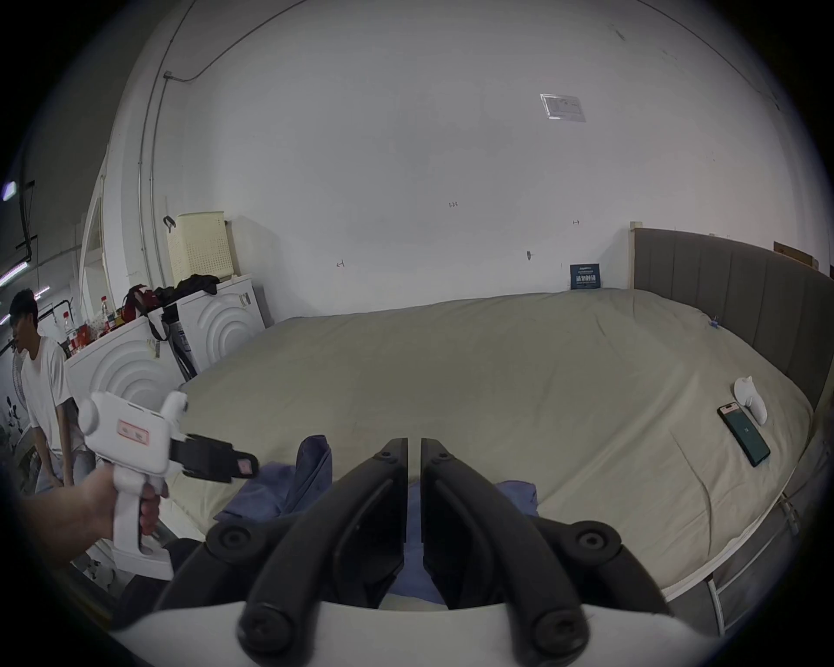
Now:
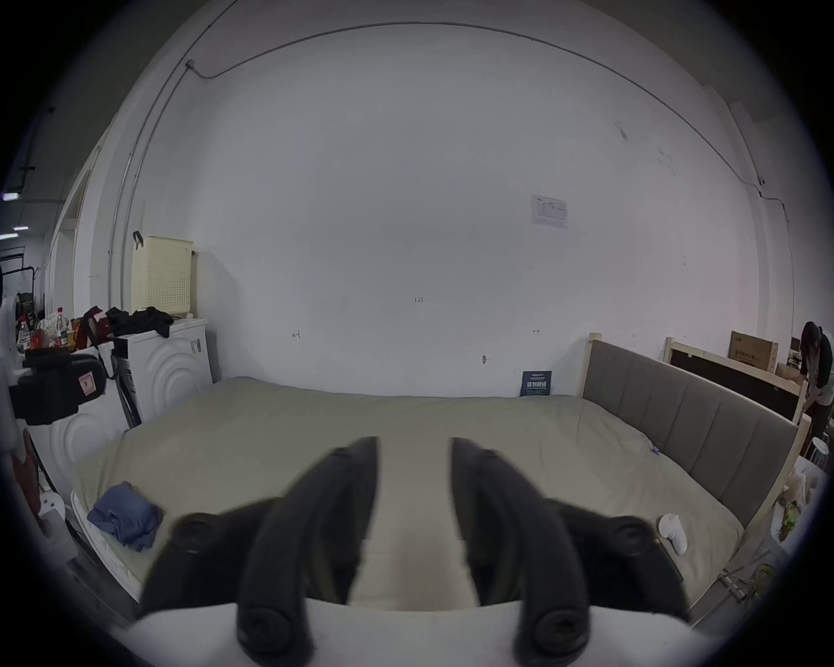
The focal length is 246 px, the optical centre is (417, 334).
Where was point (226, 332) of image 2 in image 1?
[271, 283]
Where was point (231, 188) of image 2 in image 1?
[248, 155]
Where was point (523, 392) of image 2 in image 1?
[573, 286]
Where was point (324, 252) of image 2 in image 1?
[352, 181]
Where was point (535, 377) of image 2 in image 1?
[583, 270]
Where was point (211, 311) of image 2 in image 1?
[254, 268]
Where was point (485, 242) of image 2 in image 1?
[506, 142]
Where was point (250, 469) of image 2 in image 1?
[306, 373]
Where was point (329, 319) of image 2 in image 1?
[369, 241]
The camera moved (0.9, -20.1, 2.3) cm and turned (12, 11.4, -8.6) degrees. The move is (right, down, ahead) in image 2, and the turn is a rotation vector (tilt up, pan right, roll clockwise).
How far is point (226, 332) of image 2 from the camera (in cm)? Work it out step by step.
Match in image 1: (271, 283)
Lens distortion: too large to triangulate
Estimated depth ≈ 121.9 cm
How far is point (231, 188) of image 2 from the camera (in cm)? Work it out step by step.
Match in image 1: (248, 155)
Lens distortion: too large to triangulate
Estimated depth ≈ 106.9 cm
